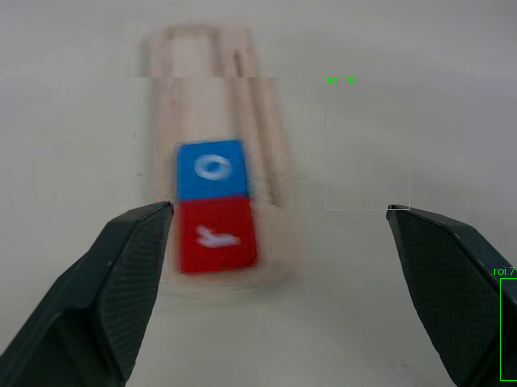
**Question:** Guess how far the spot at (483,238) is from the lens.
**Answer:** approximately 0.071 m

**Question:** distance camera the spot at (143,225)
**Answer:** approximately 0.077 m

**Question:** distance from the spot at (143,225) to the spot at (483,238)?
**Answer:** approximately 0.079 m

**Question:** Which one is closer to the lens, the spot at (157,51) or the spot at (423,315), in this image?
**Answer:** the spot at (423,315)

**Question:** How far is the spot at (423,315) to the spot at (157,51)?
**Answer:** approximately 0.222 m

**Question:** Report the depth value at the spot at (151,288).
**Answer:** approximately 0.081 m

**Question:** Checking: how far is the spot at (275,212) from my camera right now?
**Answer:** approximately 0.158 m

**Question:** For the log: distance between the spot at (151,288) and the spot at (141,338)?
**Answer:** approximately 0.012 m

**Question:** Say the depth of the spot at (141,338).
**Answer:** approximately 0.076 m

